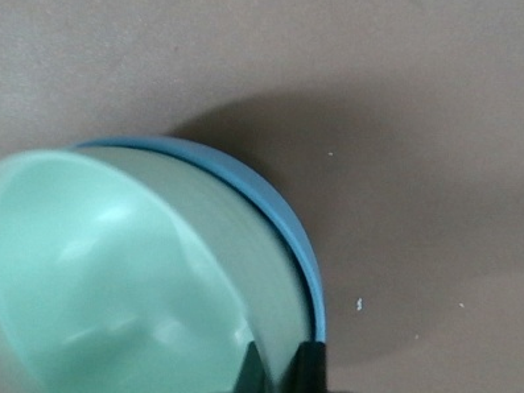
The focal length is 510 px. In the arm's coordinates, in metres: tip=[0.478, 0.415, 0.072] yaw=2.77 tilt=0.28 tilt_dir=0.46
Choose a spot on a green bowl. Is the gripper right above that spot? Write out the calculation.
Green bowl: at (107, 288)
Spot straight below the gripper: (324, 268)
Offset right in the image ≈ -0.079 m
Offset up in the image ≈ 0.007 m (measured parallel to the ground, though from here the point appears below the landing spot)
Image right, in the arm's axes = (cos(yaw), sin(yaw)) = (cos(2.77), sin(2.77)) = (-0.932, 0.363)
Image up, in the arm's axes = (-sin(yaw), cos(yaw)) = (-0.363, -0.932)
Move = offset right · image right + offset up · image up = -0.079 · (-0.932, 0.363) + 0.007 · (-0.363, -0.932) = (0.071, -0.035) m
Goal = tip + move = (0.478, 0.415) + (0.071, -0.035) = (0.549, 0.380) m
Length of the move = √(0.071² + (-0.035)²) = 0.079 m
Lined up (within 0.02 m)? 0.079 ≥ 0.02, so no
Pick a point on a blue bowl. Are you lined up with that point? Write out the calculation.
Blue bowl: at (289, 230)
Spot straight below the gripper: (324, 268)
Offset right in the image ≈ -0.002 m
Offset up in the image ≈ 0.043 m
Image right, in the arm's axes = (cos(yaw), sin(yaw)) = (cos(2.77), sin(2.77)) = (-0.932, 0.363)
Image up, in the arm's axes = (-sin(yaw), cos(yaw)) = (-0.363, -0.932)
Move = offset right · image right + offset up · image up = -0.002 · (-0.932, 0.363) + 0.043 · (-0.363, -0.932) = (-0.014, -0.041) m
Goal = tip + move = (0.478, 0.415) + (-0.014, -0.041) = (0.464, 0.374) m
Length of the move = √((-0.014)² + (-0.041)²) = 0.043 m
Lined up (within 0.02 m)? 0.043 ≥ 0.02, so no
